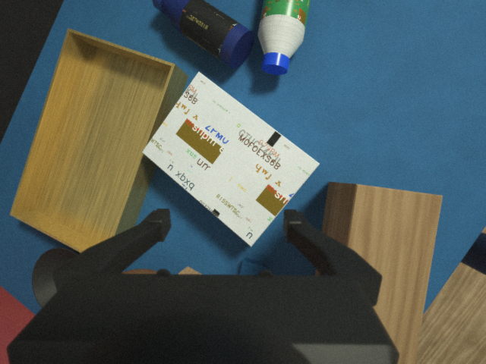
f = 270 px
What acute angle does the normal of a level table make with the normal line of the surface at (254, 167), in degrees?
approximately 0°
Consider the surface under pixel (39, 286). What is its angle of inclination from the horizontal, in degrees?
approximately 55°
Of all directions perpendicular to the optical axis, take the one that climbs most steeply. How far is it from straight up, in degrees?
approximately 78°
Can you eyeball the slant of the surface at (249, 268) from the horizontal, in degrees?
approximately 0°
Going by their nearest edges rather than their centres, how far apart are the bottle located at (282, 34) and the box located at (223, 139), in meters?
approximately 0.048 m
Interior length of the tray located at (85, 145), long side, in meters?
approximately 0.258 m
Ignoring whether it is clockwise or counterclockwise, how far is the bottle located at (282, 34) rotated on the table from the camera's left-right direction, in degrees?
approximately 80°
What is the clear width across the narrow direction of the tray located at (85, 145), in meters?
approximately 0.155 m
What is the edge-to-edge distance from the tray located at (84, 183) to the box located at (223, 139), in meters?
approximately 0.006 m
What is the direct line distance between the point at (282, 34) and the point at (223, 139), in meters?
approximately 0.127 m
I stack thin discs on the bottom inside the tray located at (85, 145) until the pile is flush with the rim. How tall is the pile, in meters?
approximately 0.036 m
